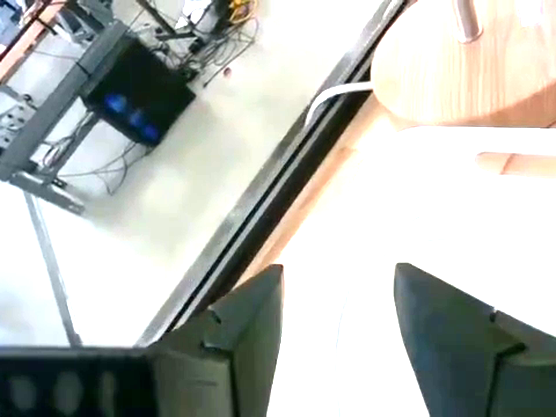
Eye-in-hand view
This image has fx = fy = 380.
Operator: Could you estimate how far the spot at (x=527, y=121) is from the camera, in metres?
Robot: 0.2 m
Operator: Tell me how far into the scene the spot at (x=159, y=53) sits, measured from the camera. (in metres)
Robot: 3.2 m
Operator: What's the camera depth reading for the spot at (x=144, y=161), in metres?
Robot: 2.7 m
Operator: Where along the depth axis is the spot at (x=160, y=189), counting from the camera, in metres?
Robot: 2.4 m
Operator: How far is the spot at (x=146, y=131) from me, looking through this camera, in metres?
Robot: 2.6 m
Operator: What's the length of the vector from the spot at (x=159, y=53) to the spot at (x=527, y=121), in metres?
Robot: 3.4 m
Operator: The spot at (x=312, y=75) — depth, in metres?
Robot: 2.1 m
